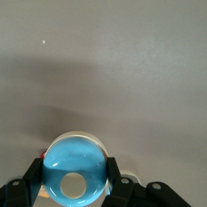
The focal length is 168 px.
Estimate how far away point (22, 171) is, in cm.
31.6
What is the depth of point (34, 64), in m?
0.268
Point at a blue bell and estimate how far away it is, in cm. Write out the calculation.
Pixel: (74, 174)
Edge pixels: (42, 169), (106, 169)
Apparent size = 106 - 42 = 64 px
Actual size ≈ 5.3 cm
Distance from the camera = focal length × actual size / apparent size = 168 × 5.3 / 64 = 13.9 cm
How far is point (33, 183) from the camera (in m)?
0.126
